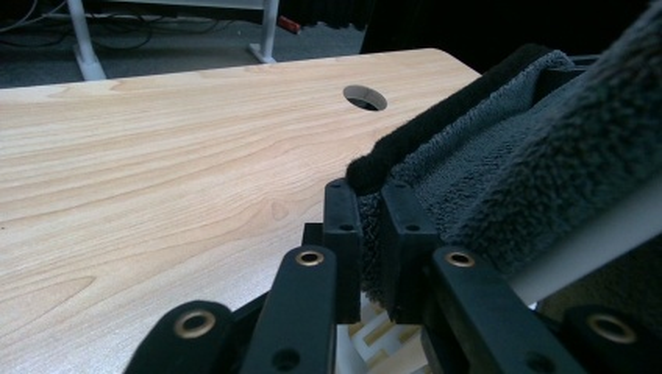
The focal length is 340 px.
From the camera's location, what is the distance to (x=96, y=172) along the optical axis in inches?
8.21

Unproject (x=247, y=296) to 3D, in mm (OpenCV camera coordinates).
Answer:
(-44, 58, 179)

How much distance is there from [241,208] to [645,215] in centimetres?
19.4

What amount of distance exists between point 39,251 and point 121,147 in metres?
0.09

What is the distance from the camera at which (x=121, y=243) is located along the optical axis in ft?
0.59

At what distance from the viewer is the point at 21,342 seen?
14.0 cm

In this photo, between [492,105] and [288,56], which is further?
[288,56]

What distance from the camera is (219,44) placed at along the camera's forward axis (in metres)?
1.67

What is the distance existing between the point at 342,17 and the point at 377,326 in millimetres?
2453

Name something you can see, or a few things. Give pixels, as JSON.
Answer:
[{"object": "towel", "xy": [501, 178]}]

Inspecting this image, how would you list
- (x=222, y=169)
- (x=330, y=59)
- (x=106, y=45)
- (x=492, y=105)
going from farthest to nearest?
(x=106, y=45), (x=330, y=59), (x=222, y=169), (x=492, y=105)

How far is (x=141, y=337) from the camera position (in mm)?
153

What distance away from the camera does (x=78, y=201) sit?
7.52 inches

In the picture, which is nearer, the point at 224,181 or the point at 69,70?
the point at 224,181

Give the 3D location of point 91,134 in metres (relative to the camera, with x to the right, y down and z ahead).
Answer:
(-0.163, -0.036, 0.228)

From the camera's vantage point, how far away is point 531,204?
0.07 meters

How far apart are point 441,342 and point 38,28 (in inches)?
73.80

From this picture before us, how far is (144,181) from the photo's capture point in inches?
8.39
